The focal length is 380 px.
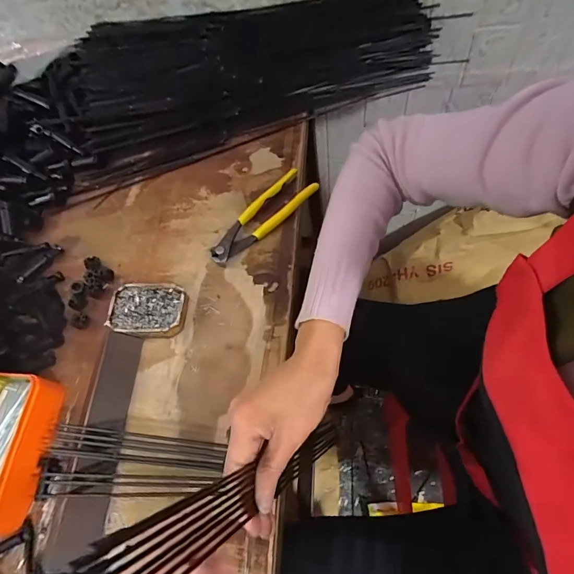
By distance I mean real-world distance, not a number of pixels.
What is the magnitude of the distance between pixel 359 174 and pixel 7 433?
1.532ft

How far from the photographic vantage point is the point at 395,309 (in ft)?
1.760

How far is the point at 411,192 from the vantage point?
0.372 metres

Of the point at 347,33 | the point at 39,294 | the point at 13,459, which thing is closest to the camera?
the point at 13,459

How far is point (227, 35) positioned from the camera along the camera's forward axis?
56.0cm

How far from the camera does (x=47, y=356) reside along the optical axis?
436 mm

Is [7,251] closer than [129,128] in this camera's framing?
Yes

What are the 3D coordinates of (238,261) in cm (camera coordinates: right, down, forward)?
(-6.1, -3.1, 47.3)

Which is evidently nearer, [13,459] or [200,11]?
[13,459]

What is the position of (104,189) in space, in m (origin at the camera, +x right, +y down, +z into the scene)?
(-0.264, -0.141, 0.551)

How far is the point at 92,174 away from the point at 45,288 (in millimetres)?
189

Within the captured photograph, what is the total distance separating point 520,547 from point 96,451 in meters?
0.443

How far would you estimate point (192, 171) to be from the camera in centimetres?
54.4

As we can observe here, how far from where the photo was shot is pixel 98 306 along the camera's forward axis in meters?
0.473

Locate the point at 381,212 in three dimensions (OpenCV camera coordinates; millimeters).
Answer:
(95, -74, 381)

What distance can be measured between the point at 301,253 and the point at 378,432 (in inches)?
20.99

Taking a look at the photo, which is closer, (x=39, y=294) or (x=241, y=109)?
(x=39, y=294)

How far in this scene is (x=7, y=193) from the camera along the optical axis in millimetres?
524

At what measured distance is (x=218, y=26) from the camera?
56.1 cm

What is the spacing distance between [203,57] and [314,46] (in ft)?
0.542

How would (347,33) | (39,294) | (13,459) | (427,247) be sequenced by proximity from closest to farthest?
(13,459), (39,294), (347,33), (427,247)

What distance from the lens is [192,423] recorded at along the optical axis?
1.290ft

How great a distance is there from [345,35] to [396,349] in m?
0.460
